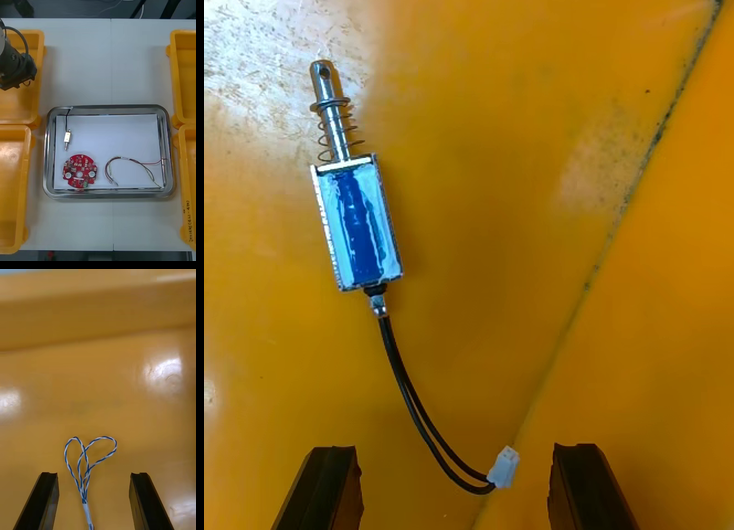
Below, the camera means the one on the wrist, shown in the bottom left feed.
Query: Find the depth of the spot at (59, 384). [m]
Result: Its depth is about 0.156 m.
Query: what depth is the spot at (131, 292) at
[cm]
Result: The spot at (131, 292) sits about 10.1 cm away.
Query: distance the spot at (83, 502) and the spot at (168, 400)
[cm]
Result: Roughly 13.1 cm in a straight line.
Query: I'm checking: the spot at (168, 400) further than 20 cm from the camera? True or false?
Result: False
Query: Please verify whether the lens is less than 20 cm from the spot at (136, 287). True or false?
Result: True
